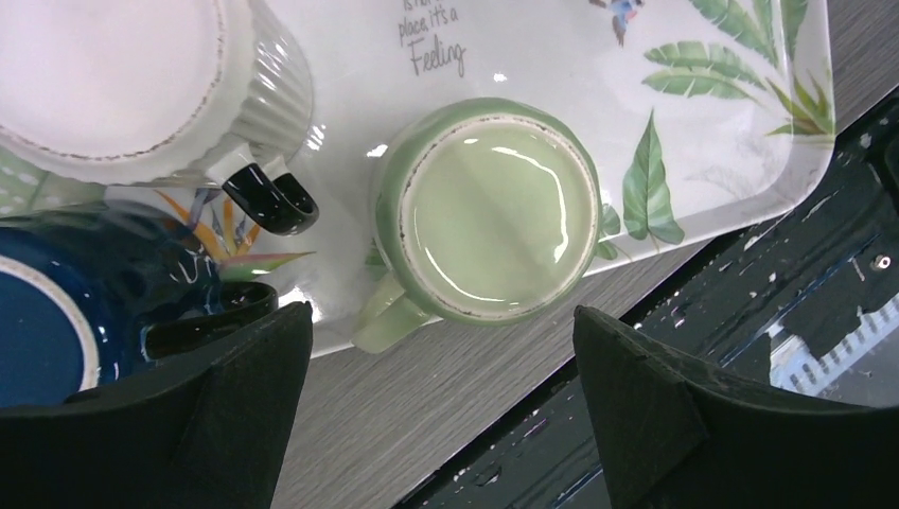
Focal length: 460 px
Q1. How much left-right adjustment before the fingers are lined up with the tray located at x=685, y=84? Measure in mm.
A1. right by 134

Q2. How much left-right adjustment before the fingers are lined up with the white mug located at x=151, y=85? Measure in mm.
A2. left by 80

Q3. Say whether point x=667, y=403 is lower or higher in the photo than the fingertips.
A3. lower

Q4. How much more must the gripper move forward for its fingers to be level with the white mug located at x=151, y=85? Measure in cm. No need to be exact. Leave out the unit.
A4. 3

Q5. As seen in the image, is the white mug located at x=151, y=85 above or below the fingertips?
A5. above

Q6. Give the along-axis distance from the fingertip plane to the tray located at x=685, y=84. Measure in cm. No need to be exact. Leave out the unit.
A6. 15

